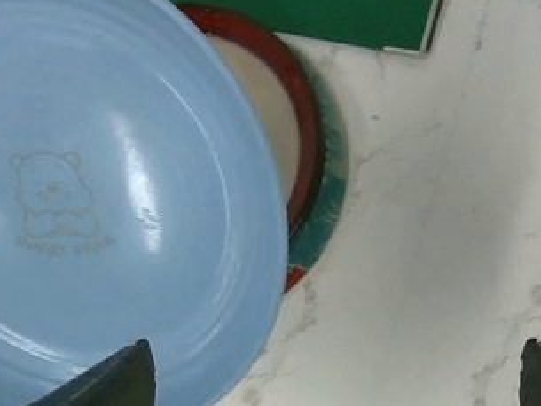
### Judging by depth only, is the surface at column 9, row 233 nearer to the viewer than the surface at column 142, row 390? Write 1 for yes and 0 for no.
0

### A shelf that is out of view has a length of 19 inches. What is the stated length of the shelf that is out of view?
The stated length of the shelf is 19 inches.

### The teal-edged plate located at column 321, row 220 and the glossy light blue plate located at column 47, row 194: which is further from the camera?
The teal-edged plate is further away.

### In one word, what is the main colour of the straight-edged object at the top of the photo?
Green

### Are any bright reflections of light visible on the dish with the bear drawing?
Yes, bright reflections are visible on its shiny surface.

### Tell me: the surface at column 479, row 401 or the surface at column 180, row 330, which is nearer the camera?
It looks like the surface at column 180, row 330 is nearer.

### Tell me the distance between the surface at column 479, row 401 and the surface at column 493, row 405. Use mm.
They're about 9 mm apart.

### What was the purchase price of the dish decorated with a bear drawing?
The photo cannot show that.

